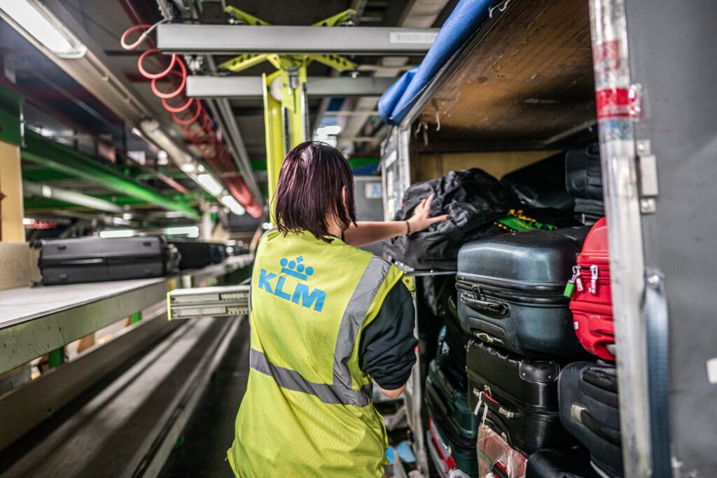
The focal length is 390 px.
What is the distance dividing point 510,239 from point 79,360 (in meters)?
3.97

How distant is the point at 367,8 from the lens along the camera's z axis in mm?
3143

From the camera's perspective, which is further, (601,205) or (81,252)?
(81,252)

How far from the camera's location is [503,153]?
9.92 feet

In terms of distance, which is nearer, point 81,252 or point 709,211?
point 709,211

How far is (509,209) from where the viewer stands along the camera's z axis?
6.57 feet

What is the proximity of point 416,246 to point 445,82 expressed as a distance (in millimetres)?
822

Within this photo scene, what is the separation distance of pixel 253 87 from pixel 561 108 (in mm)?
2210

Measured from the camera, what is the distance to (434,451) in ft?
7.82

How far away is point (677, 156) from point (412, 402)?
2.24 m

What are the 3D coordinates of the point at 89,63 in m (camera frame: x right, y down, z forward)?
(-2.03, -1.33, 2.95)

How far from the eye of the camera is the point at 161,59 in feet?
11.4

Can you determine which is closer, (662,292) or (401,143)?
(662,292)

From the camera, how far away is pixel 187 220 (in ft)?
57.6

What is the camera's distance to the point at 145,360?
4.88 meters

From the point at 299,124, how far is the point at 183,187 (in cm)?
831

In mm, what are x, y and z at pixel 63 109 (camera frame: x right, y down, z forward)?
(-4270, -1874, 5645)

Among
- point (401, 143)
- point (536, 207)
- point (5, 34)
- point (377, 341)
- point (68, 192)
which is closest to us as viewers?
point (377, 341)

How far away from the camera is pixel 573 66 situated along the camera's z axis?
5.96ft

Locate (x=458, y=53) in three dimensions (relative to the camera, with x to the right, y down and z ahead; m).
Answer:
(0.42, -0.77, 1.62)

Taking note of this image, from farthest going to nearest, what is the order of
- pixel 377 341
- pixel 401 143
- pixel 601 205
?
1. pixel 401 143
2. pixel 601 205
3. pixel 377 341

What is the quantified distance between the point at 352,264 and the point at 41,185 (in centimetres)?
892

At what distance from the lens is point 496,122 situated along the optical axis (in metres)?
2.58
